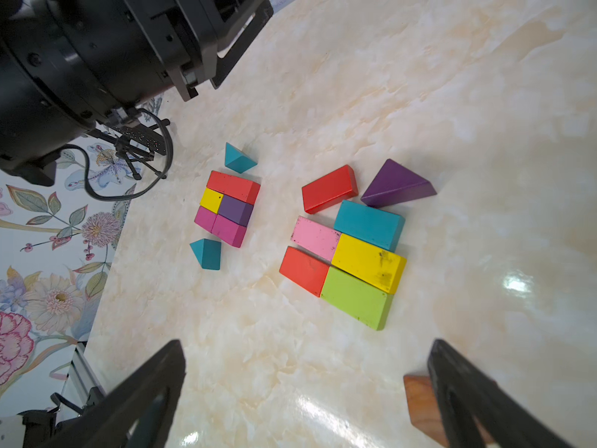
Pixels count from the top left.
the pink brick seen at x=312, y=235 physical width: 2.9 centimetres
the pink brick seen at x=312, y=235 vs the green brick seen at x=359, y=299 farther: The pink brick
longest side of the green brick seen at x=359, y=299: 6.2 centimetres
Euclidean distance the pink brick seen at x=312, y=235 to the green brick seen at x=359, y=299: 7.8 centimetres
